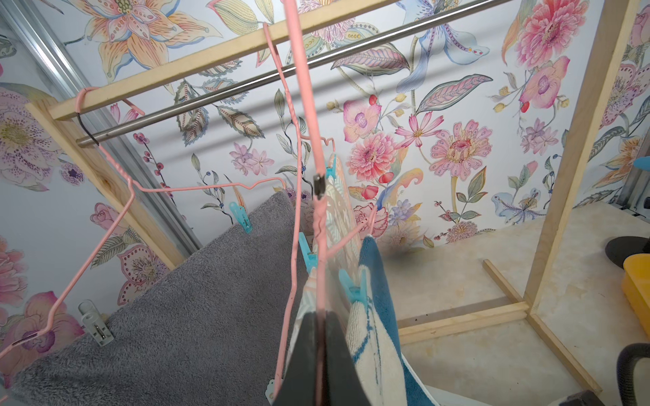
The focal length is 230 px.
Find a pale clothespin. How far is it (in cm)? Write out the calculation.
Position in the image: (95, 323)
Edges: (81, 302), (106, 344)
Span in the image = sqrt((106 - 81)^2 + (344 - 302)^2) = 49 px
Physical span: about 5.7 cm
Distance = focal length * physical span / span in the image = 230 * 5.7 / 49 = 26.8 cm
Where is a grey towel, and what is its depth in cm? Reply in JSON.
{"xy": [176, 316], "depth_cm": 34.0}
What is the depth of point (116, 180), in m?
0.288
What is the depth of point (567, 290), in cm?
50.8
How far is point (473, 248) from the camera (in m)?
0.654
